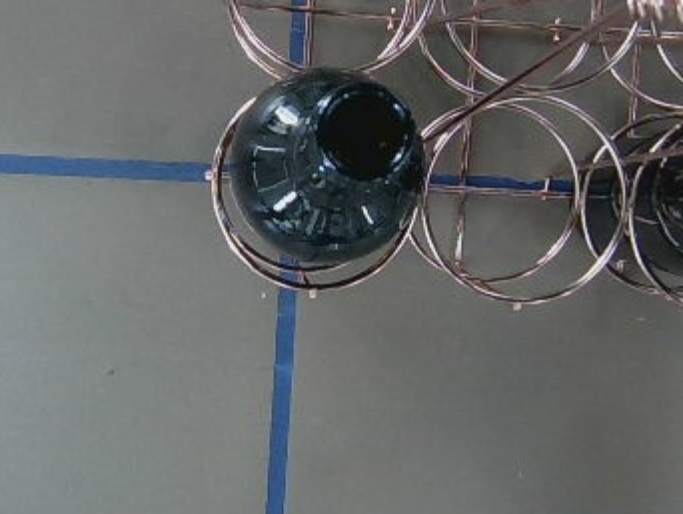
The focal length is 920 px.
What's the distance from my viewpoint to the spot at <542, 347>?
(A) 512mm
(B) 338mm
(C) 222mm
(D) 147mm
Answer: A
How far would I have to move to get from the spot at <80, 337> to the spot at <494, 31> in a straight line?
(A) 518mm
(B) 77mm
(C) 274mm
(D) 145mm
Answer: C
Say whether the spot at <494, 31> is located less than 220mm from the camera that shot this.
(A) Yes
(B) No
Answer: B
